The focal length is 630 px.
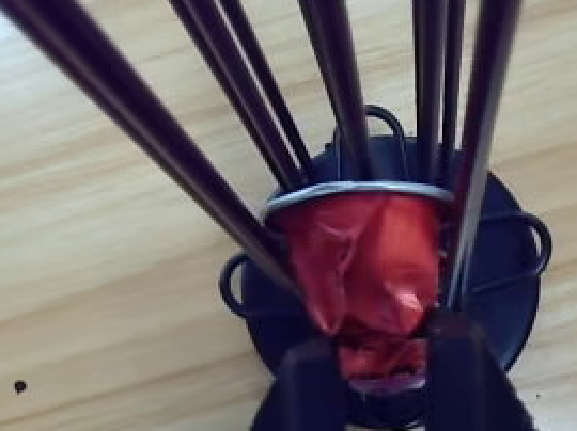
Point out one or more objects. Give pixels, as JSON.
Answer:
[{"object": "red capsule", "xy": [364, 276]}]

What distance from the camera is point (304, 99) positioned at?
0.265 metres

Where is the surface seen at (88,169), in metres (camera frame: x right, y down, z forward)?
(-0.078, -0.016, 0.275)

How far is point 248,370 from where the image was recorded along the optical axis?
9.36 inches

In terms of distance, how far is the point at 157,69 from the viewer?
282 mm

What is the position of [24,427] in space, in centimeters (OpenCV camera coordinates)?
(-10.1, 8.1, 24.8)

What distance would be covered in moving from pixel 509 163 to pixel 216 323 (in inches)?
5.01

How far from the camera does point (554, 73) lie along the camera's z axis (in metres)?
0.249

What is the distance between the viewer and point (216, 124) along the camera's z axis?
0.885ft

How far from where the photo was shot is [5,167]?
282 mm

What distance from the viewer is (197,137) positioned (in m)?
0.270

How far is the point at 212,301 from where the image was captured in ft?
0.815
